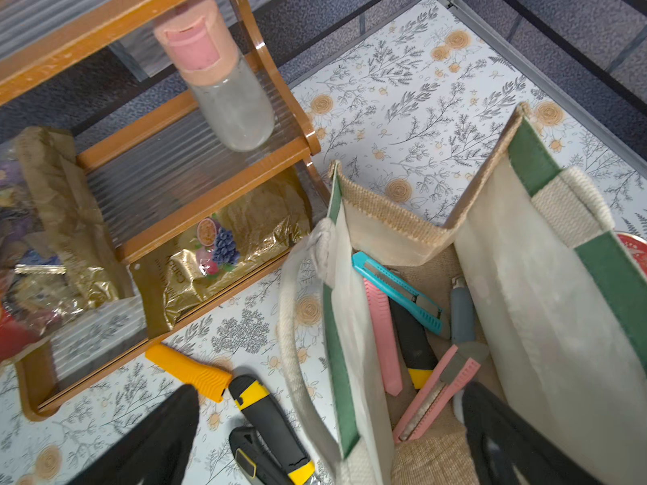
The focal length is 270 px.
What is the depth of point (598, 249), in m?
0.158
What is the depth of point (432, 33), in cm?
49.6
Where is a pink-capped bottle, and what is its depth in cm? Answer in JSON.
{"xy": [191, 32], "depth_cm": 18.3}
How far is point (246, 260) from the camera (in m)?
0.366
